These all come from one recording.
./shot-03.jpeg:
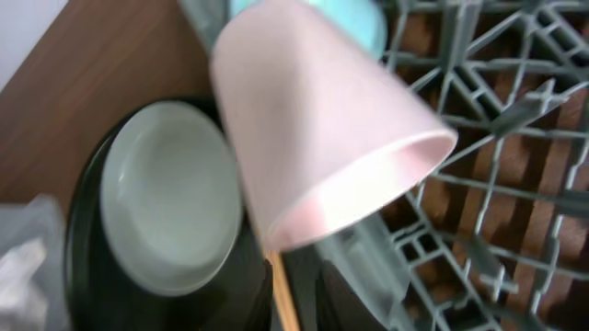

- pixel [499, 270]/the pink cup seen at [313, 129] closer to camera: the pink cup seen at [313, 129]
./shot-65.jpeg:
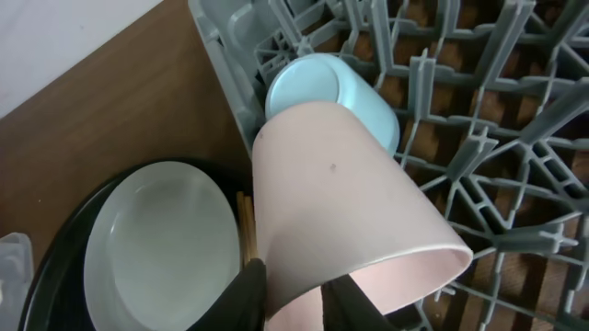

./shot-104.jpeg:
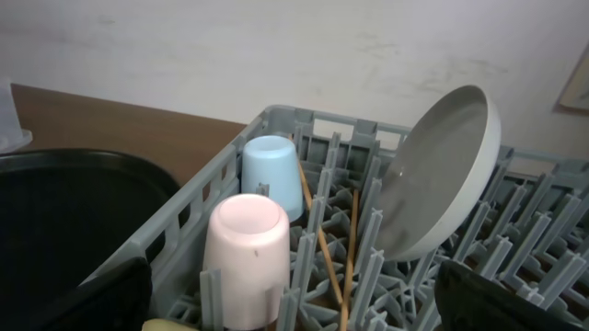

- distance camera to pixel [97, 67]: 66 centimeters
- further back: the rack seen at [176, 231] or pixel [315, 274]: pixel [315, 274]
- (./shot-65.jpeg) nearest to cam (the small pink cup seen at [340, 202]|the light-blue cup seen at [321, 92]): the small pink cup
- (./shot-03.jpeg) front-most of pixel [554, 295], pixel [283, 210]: pixel [283, 210]
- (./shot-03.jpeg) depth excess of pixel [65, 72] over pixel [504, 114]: 26 centimeters
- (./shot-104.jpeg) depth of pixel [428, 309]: 25 centimeters
